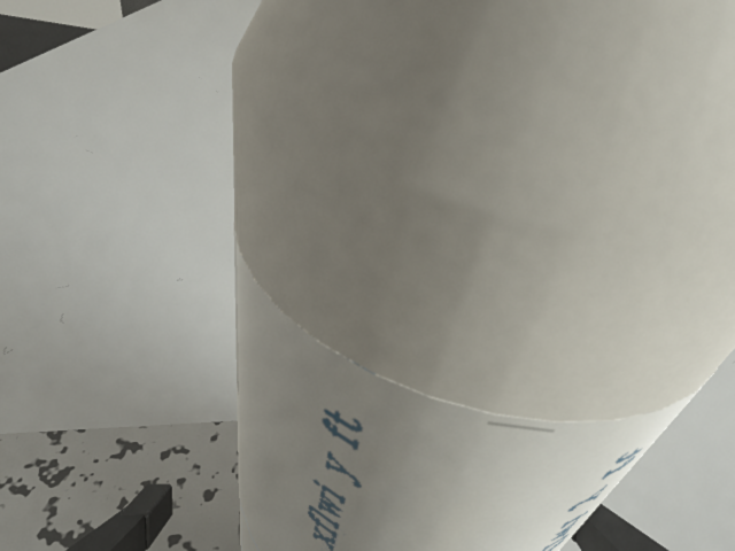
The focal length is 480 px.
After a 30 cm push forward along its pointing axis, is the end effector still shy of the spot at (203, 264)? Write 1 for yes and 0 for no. 0
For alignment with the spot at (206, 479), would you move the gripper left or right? The side of the gripper that the spot at (206, 479) is on is the left.
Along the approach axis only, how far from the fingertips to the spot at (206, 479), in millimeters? In the pointing direction, the distance still to close between the jaws and the spot at (206, 479) is 20 mm.
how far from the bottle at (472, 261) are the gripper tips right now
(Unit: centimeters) The distance from the fingertips to the bottle at (472, 261) is 11.4 cm.
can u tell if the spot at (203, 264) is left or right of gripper The spot at (203, 264) lies to the gripper's left.
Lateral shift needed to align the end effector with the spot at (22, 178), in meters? To be in line with the spot at (22, 178), the fingertips should slide 0.189 m left.
